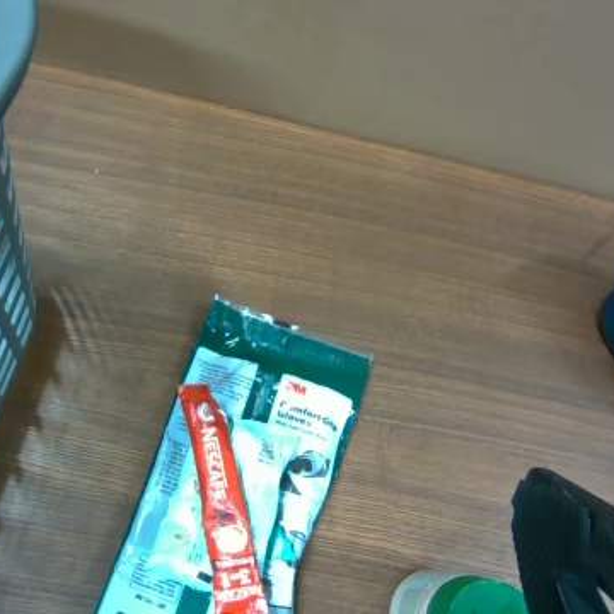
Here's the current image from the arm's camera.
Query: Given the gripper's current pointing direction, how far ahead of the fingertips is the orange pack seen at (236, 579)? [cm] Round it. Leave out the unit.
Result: 17
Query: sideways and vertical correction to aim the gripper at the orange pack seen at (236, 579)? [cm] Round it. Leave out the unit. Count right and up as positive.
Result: +1, -23
